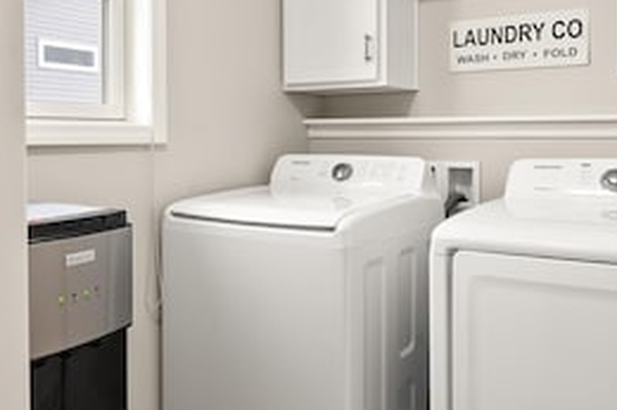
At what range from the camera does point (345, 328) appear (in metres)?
1.77

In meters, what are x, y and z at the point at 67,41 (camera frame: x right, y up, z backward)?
(-0.77, 0.53, -1.98)

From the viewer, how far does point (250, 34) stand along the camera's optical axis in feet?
8.25

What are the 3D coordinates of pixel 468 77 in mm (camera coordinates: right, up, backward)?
(650, 529, -2547)

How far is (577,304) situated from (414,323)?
2.40 ft

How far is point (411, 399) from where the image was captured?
2114 mm

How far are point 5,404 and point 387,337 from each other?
1.19 meters

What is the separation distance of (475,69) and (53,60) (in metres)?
1.58

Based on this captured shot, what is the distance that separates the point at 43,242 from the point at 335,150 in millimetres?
1764

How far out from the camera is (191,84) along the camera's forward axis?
226 centimetres

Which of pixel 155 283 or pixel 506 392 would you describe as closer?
pixel 506 392

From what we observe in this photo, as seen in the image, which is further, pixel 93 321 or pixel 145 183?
pixel 145 183

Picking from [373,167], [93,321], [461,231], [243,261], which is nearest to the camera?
[93,321]

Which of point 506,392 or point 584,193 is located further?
point 584,193

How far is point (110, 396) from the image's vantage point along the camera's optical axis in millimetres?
1462

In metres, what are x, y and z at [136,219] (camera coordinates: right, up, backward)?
(-0.56, -0.04, -2.08)

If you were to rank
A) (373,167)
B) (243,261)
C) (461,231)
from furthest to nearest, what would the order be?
(373,167), (243,261), (461,231)

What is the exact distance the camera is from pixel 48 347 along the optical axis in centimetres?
125

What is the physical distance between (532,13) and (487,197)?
734 millimetres

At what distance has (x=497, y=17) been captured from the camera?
96.8 inches

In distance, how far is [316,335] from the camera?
181 cm

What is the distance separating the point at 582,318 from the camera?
4.75 ft

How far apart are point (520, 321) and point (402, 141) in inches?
50.6
